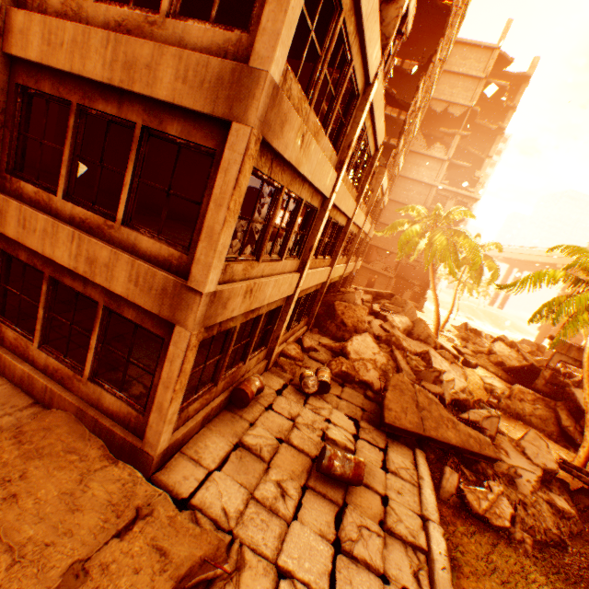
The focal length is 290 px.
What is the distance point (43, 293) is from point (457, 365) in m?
19.4

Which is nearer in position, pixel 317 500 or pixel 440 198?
pixel 317 500

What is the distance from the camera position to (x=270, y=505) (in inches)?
209

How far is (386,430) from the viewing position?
868cm

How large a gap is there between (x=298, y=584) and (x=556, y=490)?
10.6 m

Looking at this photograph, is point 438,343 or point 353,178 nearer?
point 353,178

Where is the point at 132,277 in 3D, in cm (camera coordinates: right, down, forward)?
(-260, -27, 471)

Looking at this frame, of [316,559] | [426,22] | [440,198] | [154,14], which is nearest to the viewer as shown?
[154,14]

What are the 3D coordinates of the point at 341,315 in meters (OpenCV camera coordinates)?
(2.40, 1.05, 14.90)

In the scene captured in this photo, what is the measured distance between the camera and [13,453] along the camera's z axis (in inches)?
165

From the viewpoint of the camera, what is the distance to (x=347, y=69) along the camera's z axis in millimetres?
6340

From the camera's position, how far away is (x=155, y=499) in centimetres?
430

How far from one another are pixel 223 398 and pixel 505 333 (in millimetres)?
82374

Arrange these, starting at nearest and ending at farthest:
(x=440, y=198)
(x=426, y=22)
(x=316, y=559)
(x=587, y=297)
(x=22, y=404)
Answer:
(x=316, y=559)
(x=22, y=404)
(x=587, y=297)
(x=426, y=22)
(x=440, y=198)

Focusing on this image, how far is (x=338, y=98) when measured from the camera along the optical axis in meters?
6.47

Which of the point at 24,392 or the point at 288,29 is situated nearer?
the point at 288,29

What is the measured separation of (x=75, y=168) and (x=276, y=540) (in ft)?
23.3

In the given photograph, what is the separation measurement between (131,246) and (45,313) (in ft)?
8.44

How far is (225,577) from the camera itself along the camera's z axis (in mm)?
4094

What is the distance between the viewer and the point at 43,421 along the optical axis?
4801 mm

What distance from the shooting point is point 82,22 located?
457 centimetres

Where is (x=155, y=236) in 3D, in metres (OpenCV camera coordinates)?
(-2.23, -0.93, 4.71)

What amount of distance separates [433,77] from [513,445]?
22339 millimetres
